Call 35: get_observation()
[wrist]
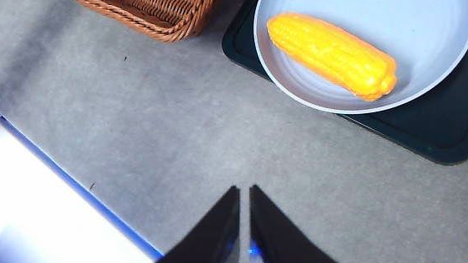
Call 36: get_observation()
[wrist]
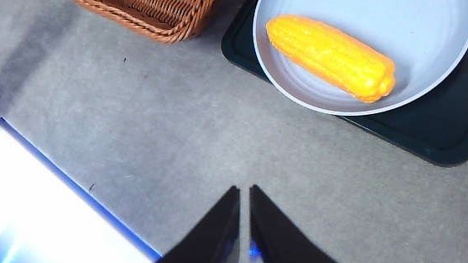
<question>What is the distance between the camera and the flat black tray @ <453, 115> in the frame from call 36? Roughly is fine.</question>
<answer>Around 32 centimeters.</answer>
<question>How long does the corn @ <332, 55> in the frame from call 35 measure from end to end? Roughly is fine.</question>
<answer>Around 13 centimeters.</answer>
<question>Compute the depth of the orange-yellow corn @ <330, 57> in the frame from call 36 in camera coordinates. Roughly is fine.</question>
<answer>Around 32 centimeters.</answer>
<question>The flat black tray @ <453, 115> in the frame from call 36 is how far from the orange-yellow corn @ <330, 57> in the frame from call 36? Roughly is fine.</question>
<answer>Around 11 centimeters.</answer>
